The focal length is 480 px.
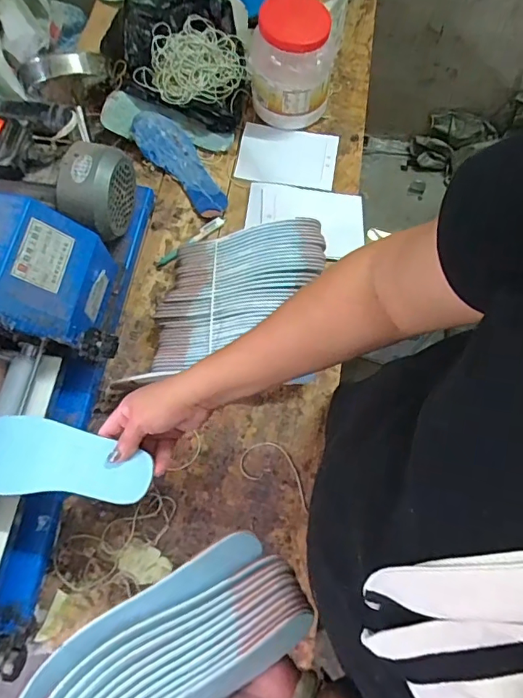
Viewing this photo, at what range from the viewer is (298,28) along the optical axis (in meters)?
0.711

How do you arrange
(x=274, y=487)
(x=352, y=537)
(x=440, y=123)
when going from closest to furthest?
(x=352, y=537) < (x=274, y=487) < (x=440, y=123)

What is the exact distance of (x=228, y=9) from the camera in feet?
2.804

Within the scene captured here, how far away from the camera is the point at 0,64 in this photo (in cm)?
107.0

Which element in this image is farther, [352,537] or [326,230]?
[326,230]

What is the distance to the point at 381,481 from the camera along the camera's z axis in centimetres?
33.2

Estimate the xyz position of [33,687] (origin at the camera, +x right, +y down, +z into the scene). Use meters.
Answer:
(-0.171, 0.252, 0.403)

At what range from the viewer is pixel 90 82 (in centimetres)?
80.0

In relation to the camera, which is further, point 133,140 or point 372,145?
point 372,145

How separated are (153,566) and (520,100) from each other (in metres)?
1.521

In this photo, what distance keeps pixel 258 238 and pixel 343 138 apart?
1.039ft

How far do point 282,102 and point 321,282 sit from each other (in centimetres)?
52.9

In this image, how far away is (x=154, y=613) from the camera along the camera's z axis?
41.9 centimetres

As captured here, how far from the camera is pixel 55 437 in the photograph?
1.828ft

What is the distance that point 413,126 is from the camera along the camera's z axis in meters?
1.540

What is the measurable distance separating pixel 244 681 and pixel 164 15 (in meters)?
1.002

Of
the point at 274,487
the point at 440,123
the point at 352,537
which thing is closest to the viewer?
the point at 352,537

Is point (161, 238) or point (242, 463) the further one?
point (161, 238)

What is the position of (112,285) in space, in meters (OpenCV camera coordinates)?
(-0.221, -0.098, 0.726)

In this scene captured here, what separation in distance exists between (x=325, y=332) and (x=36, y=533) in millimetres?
472

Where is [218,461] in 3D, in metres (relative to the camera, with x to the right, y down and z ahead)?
(-0.060, 0.156, 0.710)

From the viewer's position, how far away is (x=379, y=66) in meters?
1.286

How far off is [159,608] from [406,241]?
1.170 feet
